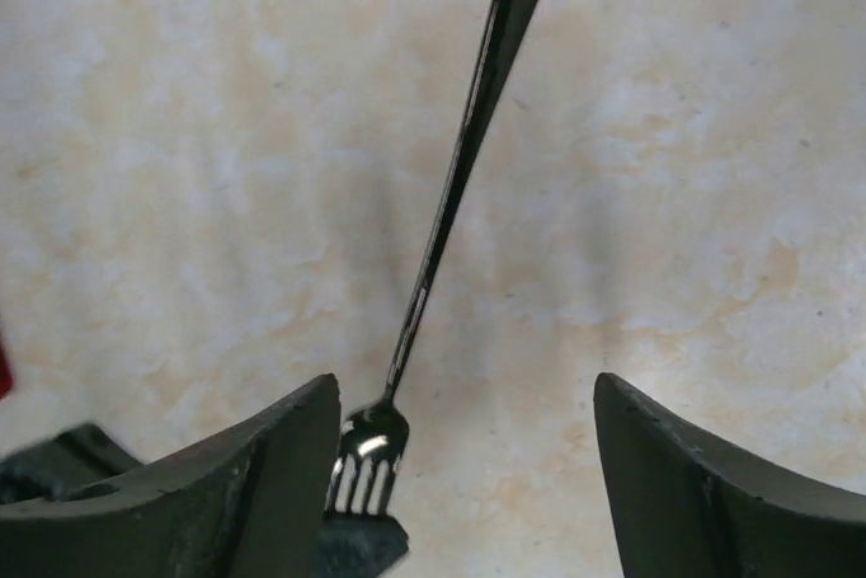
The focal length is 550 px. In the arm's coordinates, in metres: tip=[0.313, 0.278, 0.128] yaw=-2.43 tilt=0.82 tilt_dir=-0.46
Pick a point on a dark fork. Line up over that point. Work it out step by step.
Dark fork: pixel (359, 488)
Spot straight below the gripper: (562, 325)
Error right in the image ≈ -0.052 m
Error up in the image ≈ -0.049 m
Image right, in the arm's axes = (cos(yaw), sin(yaw)) = (cos(-2.43), sin(-2.43)) = (-0.757, -0.653)
Image up, in the arm's axes = (-sin(yaw), cos(yaw)) = (0.653, -0.757)
Move = error right × image right + error up × image up = -0.052 × (-0.757, -0.653) + (-0.049) × (0.653, -0.757) = (0.007, 0.071) m
New position = tip + move = (0.313, 0.278) + (0.007, 0.071) = (0.320, 0.349) m
Length of the move = √(0.007² + 0.071²) = 0.071 m
Lined up before moving (within 0.02 m)? 0.071 ≥ 0.02, so no
